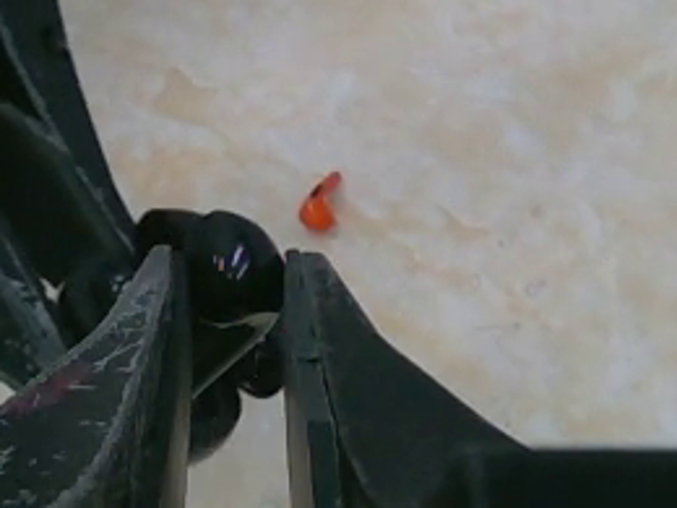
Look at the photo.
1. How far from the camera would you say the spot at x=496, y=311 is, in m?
0.447
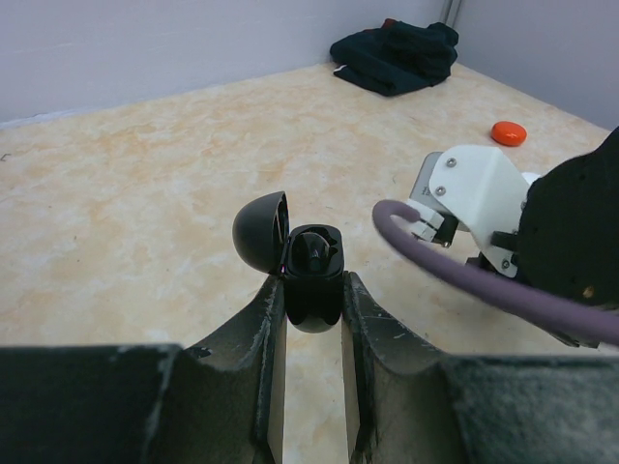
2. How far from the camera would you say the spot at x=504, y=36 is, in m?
0.761
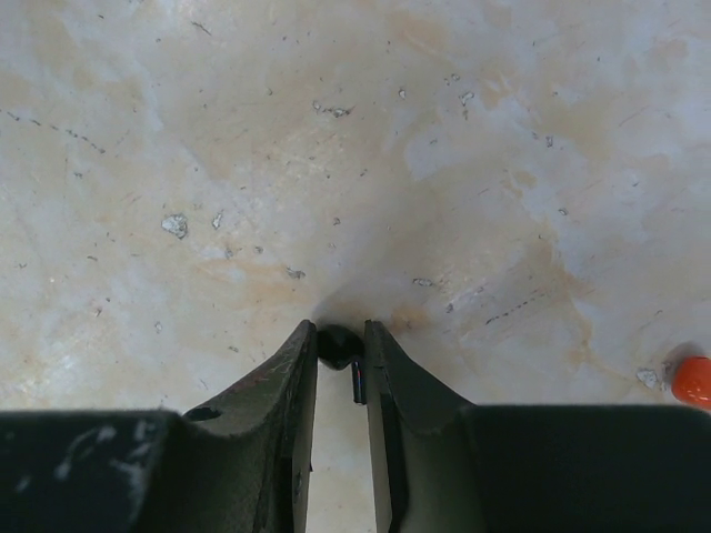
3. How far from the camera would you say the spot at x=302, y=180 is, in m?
0.139
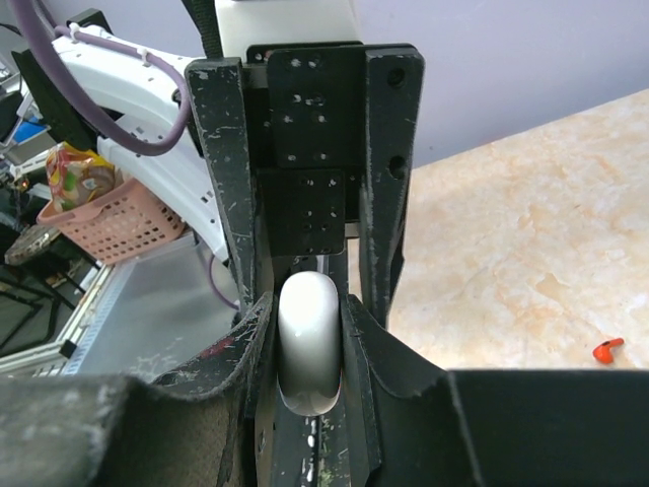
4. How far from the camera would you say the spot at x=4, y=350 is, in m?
2.519
